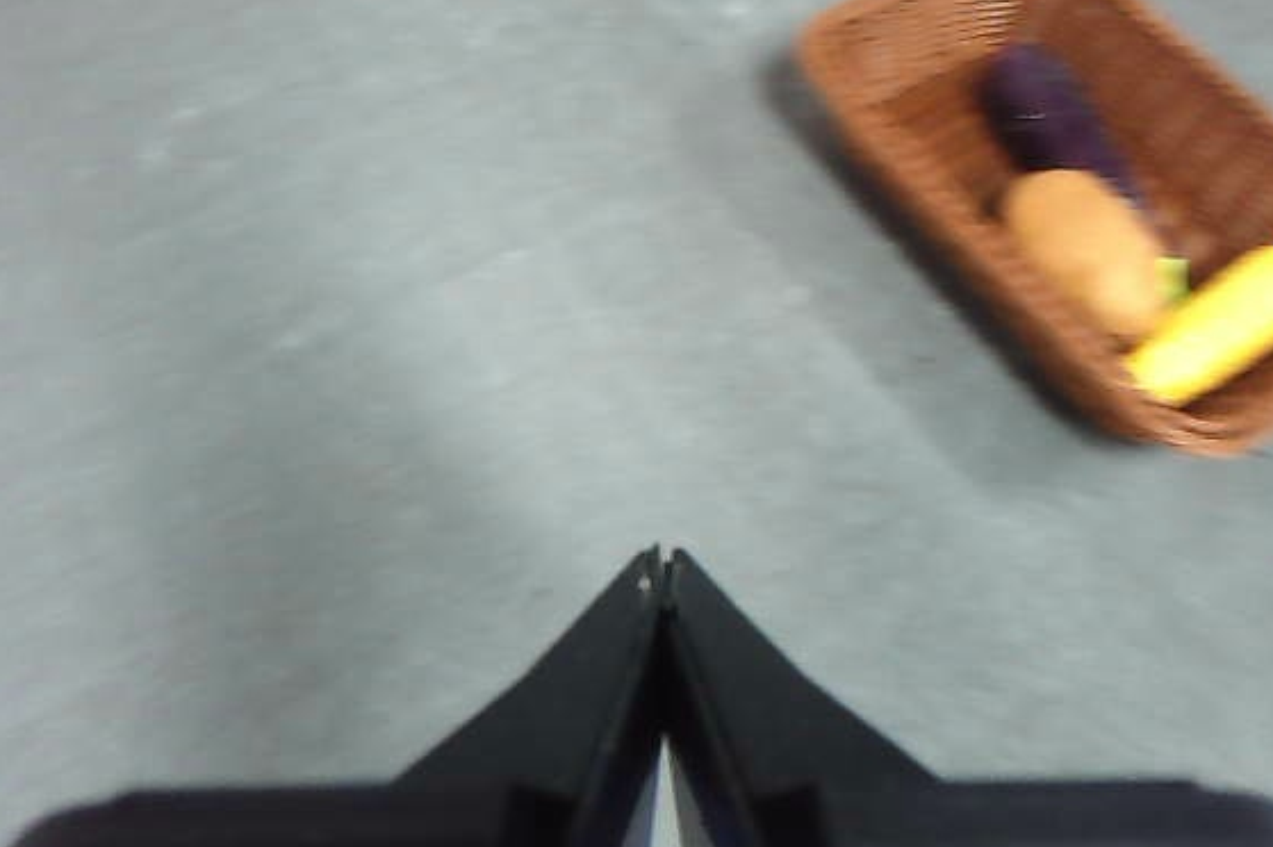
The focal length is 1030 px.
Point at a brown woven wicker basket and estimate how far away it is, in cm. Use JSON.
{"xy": [896, 55], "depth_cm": 57.8}
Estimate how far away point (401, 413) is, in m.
0.467
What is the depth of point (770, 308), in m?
0.514
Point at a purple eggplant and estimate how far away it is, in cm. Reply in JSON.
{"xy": [1037, 105], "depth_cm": 55.5}
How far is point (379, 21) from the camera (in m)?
0.594
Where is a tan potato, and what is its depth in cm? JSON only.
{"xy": [1071, 224], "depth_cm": 48.8}
